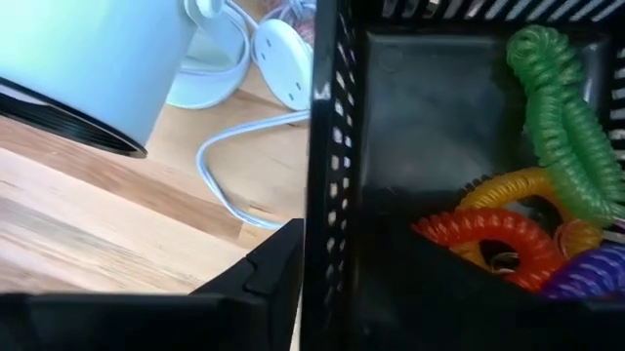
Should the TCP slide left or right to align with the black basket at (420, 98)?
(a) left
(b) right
b

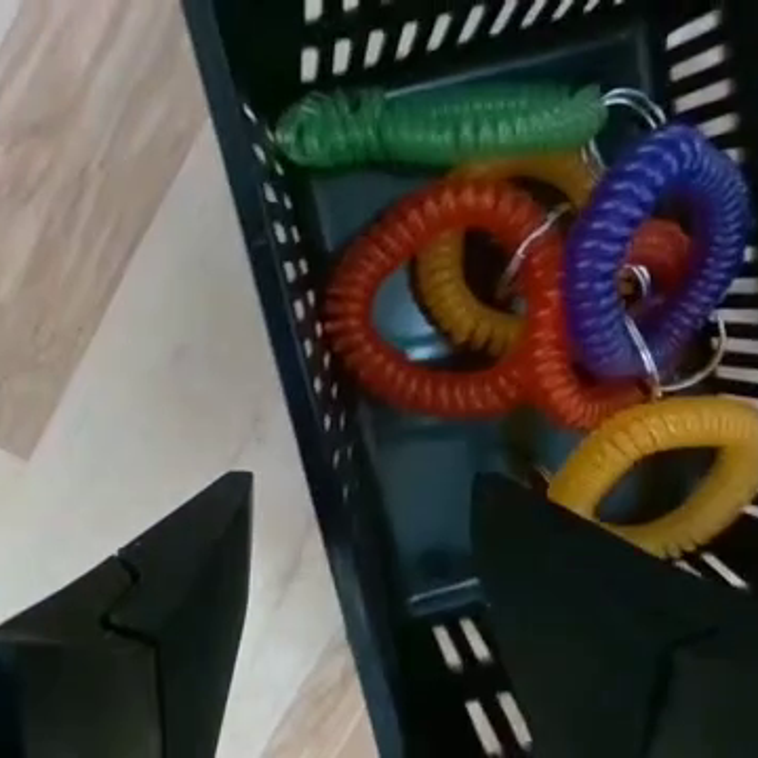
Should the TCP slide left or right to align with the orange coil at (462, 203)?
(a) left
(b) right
b

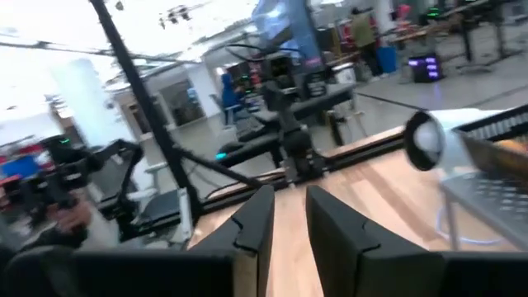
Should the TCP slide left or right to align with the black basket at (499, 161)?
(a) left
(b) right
b

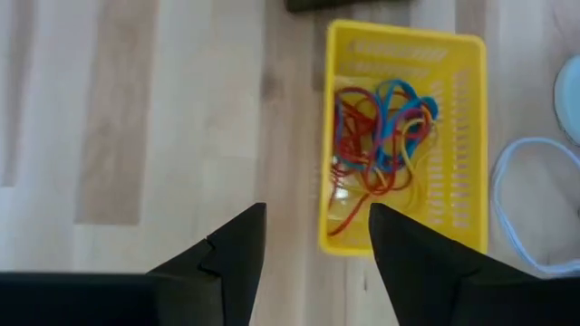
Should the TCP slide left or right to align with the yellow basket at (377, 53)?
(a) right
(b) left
a

